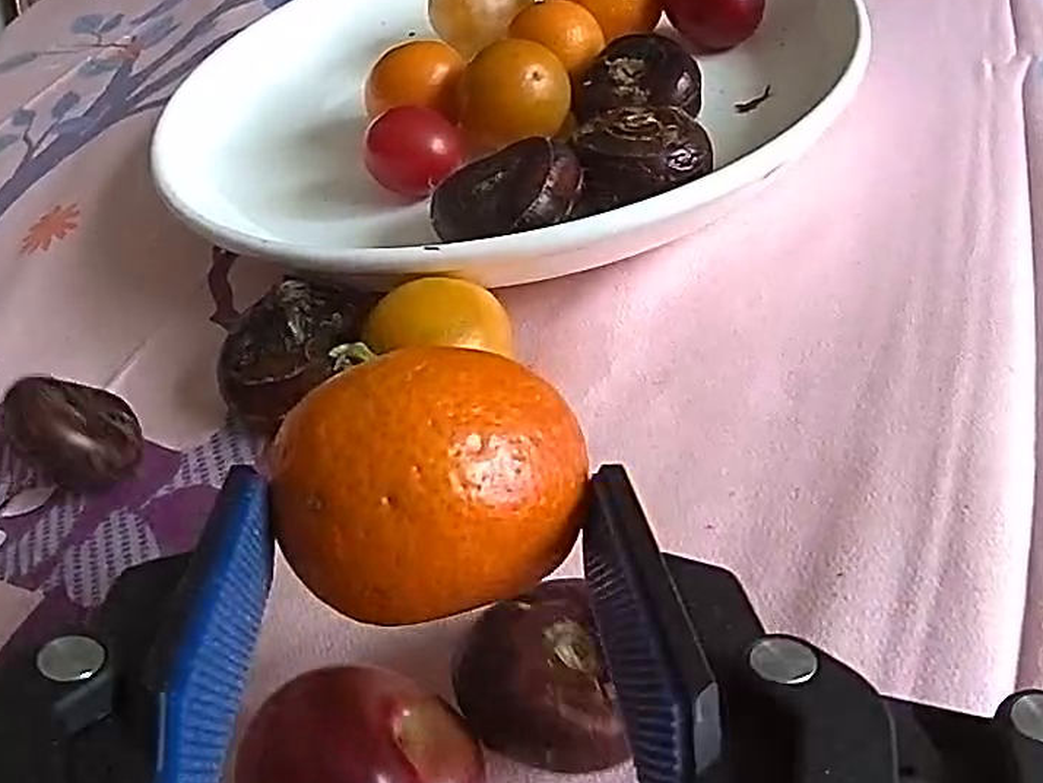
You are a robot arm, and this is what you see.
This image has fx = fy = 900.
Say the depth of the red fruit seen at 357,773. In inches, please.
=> About 5 inches.
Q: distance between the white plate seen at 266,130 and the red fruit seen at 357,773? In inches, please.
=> It's about 11 inches.
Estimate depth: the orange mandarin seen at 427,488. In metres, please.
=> Maybe 0.11 metres.
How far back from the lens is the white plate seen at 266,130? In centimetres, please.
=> Roughly 35 centimetres.
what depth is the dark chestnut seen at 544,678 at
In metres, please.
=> Looks like 0.14 metres.
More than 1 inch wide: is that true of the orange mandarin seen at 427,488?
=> Yes
